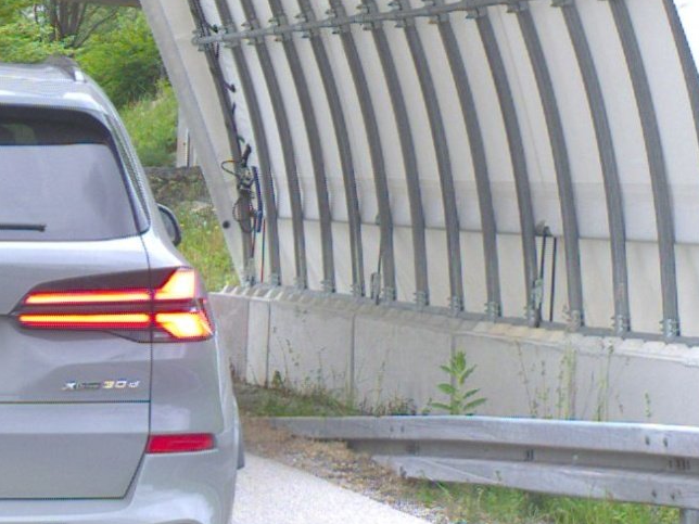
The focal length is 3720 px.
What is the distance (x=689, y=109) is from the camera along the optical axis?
18546mm

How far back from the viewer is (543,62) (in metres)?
20.4

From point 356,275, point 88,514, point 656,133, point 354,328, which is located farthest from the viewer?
point 356,275

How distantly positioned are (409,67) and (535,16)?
2.82 meters

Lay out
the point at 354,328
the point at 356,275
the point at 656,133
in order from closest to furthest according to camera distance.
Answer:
the point at 656,133, the point at 354,328, the point at 356,275

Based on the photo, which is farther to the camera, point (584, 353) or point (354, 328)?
point (354, 328)

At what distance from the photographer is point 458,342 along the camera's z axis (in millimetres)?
21697

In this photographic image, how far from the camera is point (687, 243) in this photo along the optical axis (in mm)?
18995

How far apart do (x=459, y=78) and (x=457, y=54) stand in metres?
0.14

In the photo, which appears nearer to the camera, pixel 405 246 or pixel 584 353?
pixel 584 353

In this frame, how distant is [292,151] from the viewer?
2617 centimetres

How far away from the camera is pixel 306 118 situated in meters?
25.8

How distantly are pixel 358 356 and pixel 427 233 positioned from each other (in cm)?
92

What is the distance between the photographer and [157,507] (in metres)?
9.26

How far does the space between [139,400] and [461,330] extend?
12.5m

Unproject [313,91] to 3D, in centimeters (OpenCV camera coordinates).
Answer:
(-24, -116, 2538)

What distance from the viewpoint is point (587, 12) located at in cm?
1946

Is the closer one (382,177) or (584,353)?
(584,353)

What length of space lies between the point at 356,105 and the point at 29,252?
1546cm

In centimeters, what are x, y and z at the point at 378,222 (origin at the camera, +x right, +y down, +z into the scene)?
(19, -26, 2444)

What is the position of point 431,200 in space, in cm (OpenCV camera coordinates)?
(51, -39, 2329)

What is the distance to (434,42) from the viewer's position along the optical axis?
22309 millimetres

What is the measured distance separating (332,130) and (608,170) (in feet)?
18.0
